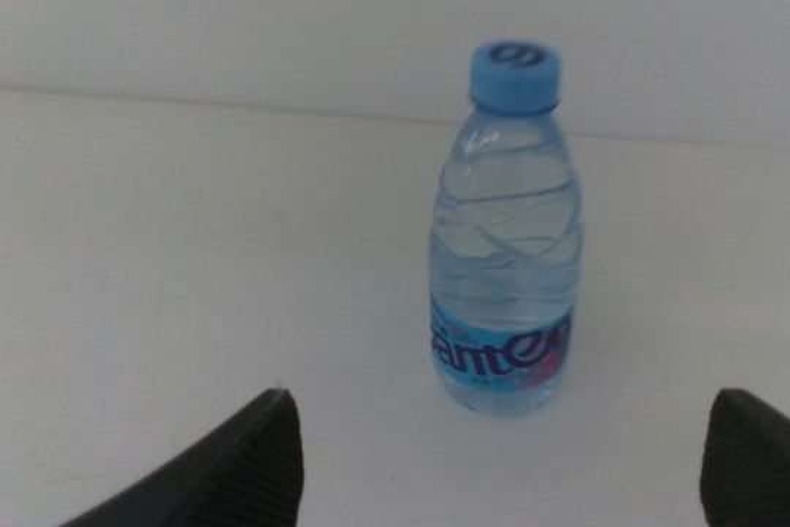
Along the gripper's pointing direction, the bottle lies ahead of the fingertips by 0.128 m.
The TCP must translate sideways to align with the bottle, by 0.006 m right.
